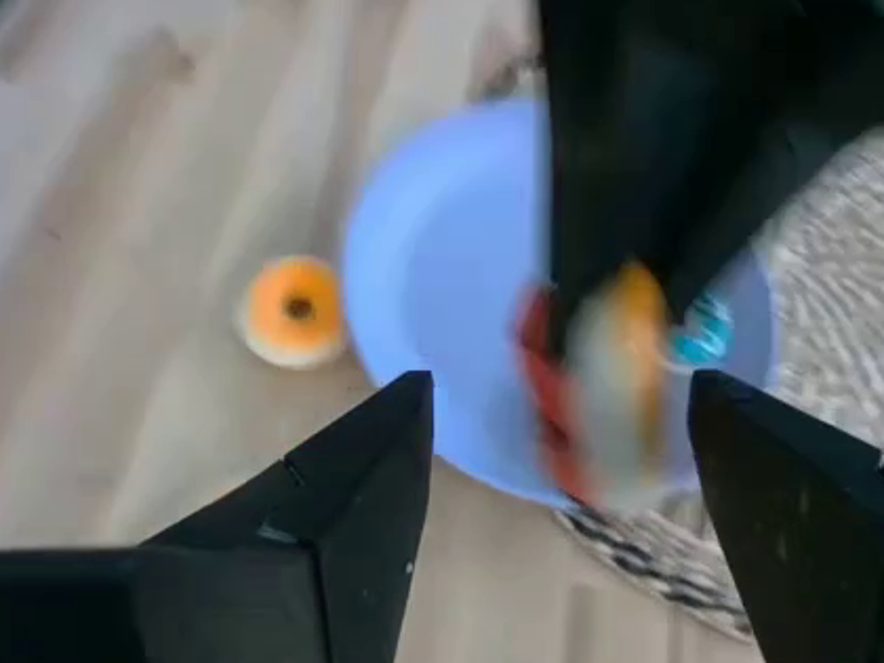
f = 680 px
### Determine the left-right offset of the white plate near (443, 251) from the fingertips. (Unit: inches) Reply in plain English.
Roughly 1.7 inches left for the white plate.

### what's the side-to-side gap from the fingers to the orange donut
(Unit: inches) Reply in plain English.
4.0 inches left, roughly.

### Project the fingertip-to-white plate vector onto the approach axis: how long is it? (Unit: inches) Reply in plain English.
Still 8.2 inches.

